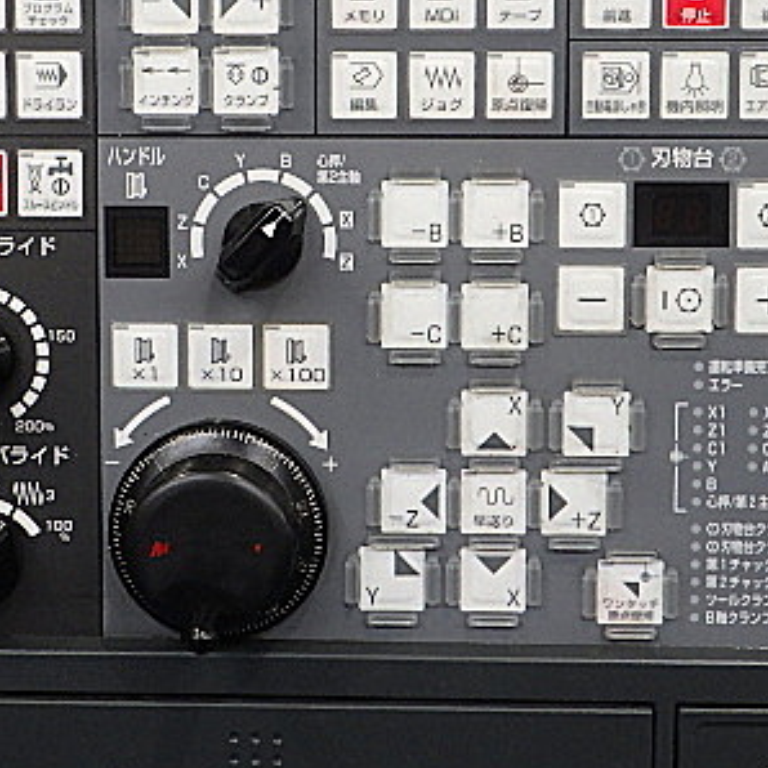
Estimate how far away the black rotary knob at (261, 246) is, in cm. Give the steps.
Edges: (261, 201), (261, 290)
Physical size ≈ 2.5 cm
Apparent size = 290 − 201 = 89 px
Focal length ≈ 1330 px
Depth = focal length × physical size / apparent size = 1330 × 2.5 / 89 = 37.4 cm
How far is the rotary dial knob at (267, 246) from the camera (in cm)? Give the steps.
Edges: (261, 201), (261, 290)
Physical size ≈ 2.5 cm
Apparent size = 290 − 201 = 89 px
Depth = focal length × physical size / apparent size = 1330 × 2.5 / 89 = 37.4 cm
